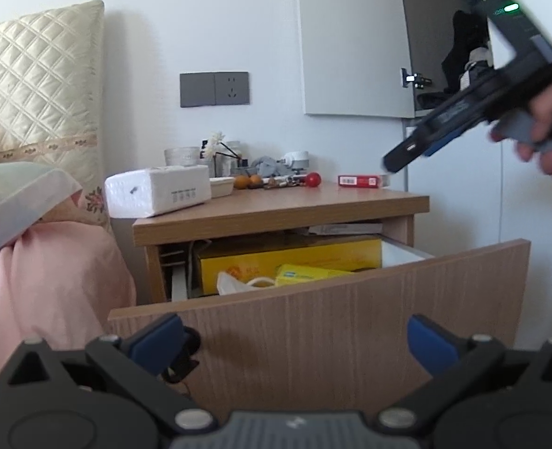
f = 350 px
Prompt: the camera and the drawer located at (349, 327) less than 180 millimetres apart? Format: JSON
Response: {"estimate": false}

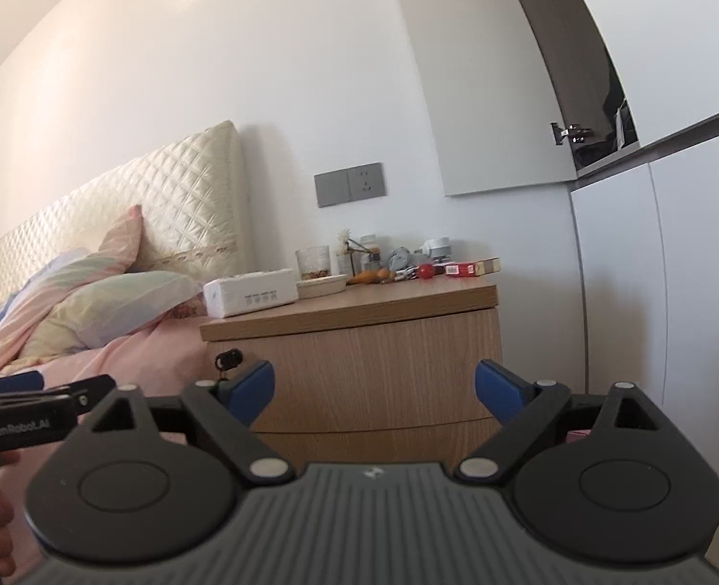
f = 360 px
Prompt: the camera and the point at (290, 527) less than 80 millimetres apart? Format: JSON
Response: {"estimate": true}

